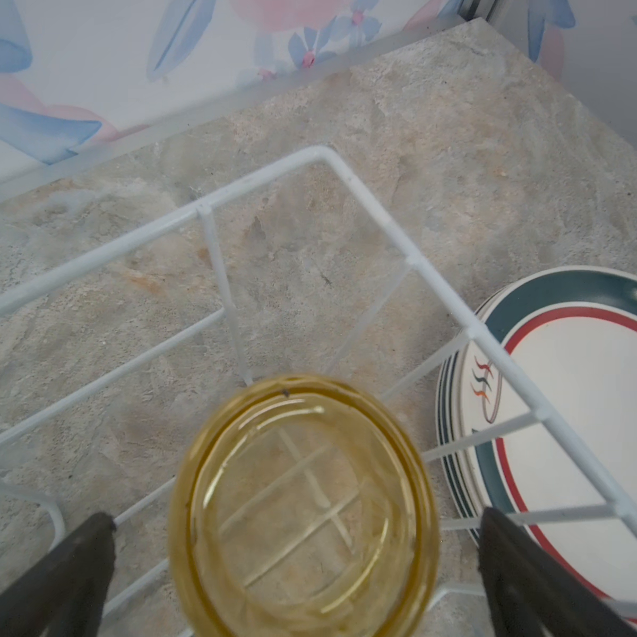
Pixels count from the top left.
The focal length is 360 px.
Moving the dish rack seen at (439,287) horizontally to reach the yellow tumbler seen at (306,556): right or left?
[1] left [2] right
1
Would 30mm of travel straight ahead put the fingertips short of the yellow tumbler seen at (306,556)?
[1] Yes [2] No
1
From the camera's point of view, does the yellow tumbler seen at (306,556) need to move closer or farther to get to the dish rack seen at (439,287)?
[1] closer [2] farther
1
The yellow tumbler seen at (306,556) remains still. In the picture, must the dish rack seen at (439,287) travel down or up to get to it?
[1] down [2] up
1
